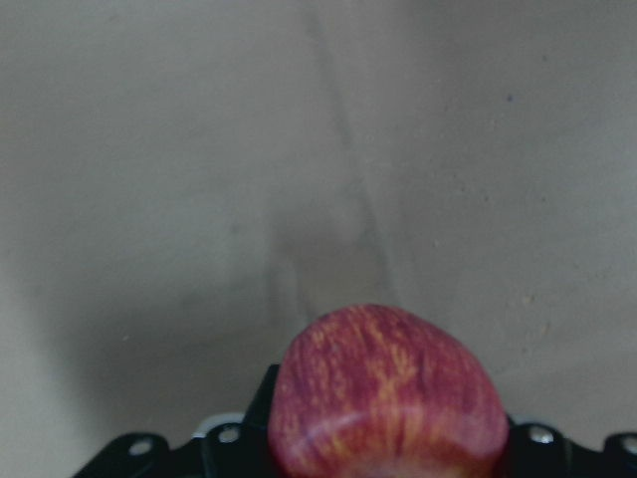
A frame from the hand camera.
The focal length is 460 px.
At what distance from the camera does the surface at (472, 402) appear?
98 mm
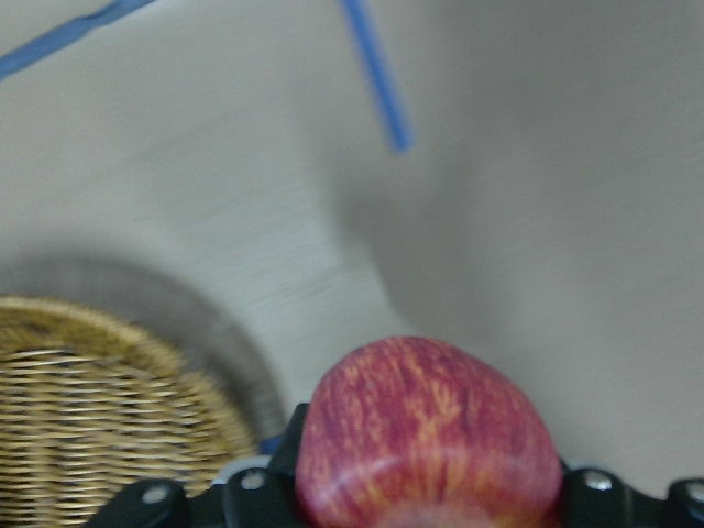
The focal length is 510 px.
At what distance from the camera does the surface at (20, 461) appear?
265 mm
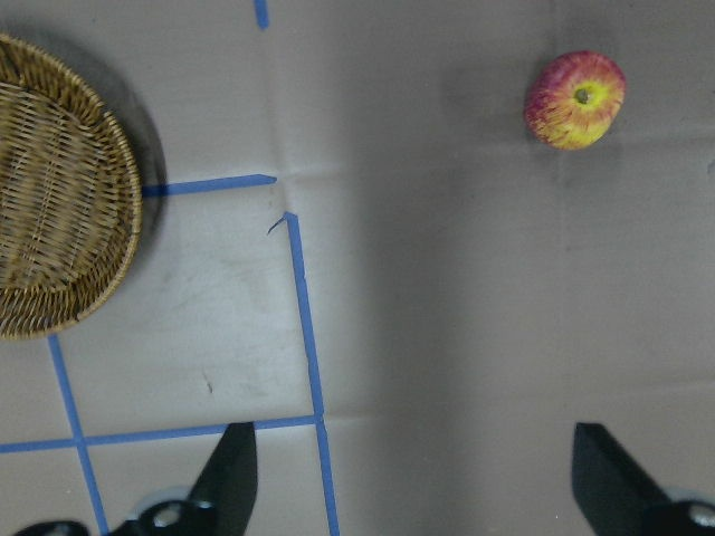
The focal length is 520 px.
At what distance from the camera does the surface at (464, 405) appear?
512 mm
